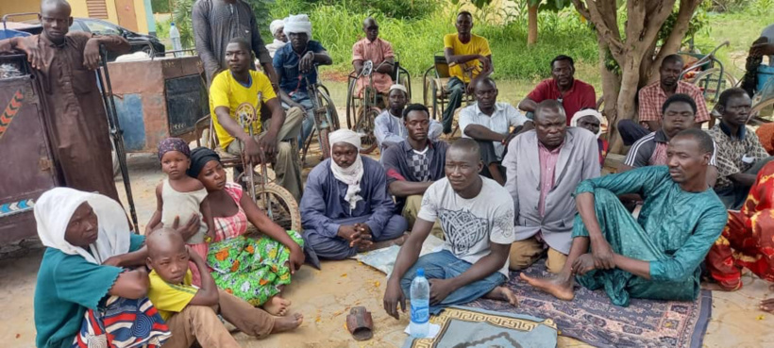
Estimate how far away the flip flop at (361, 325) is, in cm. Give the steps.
Edges: (359, 305), (359, 341)
True size ≈ 19.6 cm
Size in pixels = 341 - 305 = 36 px
Focal length ≈ 540 px
Depth = focal length × true size / size in pixels = 540 × 19.6 / 36 = 294.0 cm
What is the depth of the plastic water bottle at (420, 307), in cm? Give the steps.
Edges: (420, 268), (418, 338)
True size ≈ 37.3 cm
Size in pixels = √((420 - 418)² + (338 - 268)²) = 70 px
Depth = focal length × true size / size in pixels = 540 × 37.3 / 70 = 287.7 cm
